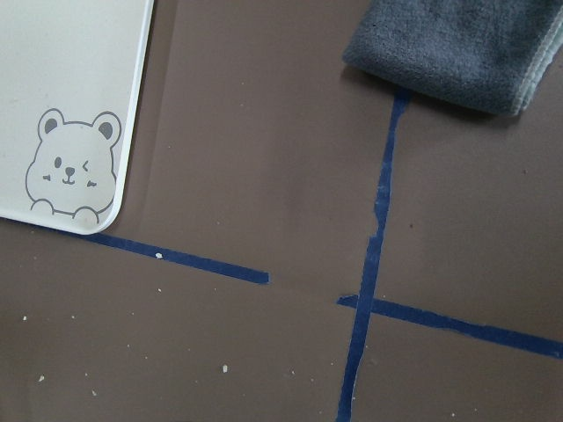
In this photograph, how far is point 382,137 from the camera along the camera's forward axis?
28.2 centimetres

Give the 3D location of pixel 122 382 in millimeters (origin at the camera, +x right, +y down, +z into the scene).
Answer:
(-136, 148, 347)

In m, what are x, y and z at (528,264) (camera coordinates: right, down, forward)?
(0.148, 0.033, 0.245)

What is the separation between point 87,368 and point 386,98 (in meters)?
0.339

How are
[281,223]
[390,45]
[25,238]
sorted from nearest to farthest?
[390,45] < [281,223] < [25,238]

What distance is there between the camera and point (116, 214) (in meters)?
0.354

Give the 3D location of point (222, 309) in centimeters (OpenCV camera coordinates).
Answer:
(-4.7, 7.8, 31.7)

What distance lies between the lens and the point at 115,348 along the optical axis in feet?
1.155

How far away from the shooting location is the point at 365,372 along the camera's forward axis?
0.903 ft

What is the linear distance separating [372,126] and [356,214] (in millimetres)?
63

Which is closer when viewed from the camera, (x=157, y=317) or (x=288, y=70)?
(x=288, y=70)

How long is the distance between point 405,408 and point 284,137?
8.08 inches

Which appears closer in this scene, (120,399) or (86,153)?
(120,399)

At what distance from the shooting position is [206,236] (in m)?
0.327

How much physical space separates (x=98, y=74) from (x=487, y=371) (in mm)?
396

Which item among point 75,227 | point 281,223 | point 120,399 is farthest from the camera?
point 75,227

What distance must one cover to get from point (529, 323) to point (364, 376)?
107 mm

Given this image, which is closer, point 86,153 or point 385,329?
point 385,329

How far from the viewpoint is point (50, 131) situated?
39.7 centimetres

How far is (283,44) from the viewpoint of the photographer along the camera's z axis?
31.4cm

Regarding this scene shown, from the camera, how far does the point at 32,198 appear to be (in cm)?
39.9

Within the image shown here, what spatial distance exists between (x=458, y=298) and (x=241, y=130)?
198 mm

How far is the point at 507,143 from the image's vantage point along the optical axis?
0.834 feet
